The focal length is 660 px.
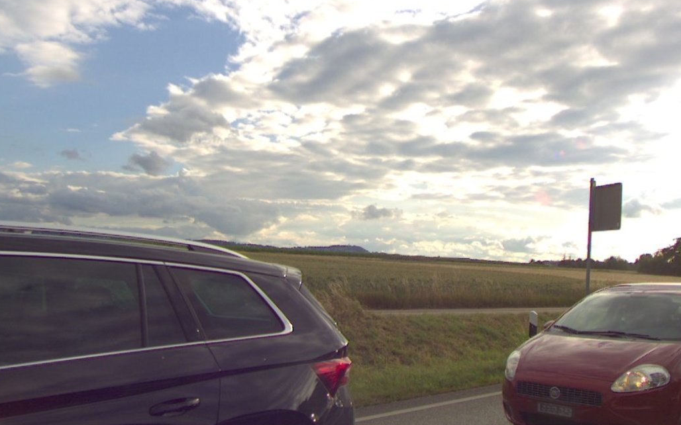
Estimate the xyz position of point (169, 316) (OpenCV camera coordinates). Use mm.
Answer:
(-711, 416, 2666)

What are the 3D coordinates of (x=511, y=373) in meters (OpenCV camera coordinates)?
(1.59, 1.45, 6.17)

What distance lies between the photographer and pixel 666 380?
5.34m

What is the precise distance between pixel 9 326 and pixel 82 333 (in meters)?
0.36

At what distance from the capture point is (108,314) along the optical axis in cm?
283

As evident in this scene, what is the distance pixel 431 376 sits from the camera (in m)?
10.1

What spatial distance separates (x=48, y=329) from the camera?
7.63 ft

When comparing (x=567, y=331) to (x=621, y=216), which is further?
(x=621, y=216)

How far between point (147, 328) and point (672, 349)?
4695 millimetres

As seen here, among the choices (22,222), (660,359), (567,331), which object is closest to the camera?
(22,222)

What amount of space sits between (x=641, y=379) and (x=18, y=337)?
4.95m

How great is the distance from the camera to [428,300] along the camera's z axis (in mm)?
21751

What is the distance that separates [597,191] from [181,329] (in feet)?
47.3

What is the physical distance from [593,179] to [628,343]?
10.4 m

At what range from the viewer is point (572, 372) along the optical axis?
18.4 feet

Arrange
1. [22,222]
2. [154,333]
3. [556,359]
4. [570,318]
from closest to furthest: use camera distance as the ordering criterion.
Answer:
[22,222] → [154,333] → [556,359] → [570,318]

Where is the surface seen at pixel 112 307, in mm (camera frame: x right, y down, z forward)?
(-1046, 418, 2912)

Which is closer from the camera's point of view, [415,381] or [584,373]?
[584,373]

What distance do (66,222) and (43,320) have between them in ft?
1.63

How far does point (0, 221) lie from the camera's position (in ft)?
7.72

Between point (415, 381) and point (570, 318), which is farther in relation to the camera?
point (415, 381)

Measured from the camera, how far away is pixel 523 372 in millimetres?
5912

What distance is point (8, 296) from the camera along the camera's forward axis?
2.32 metres
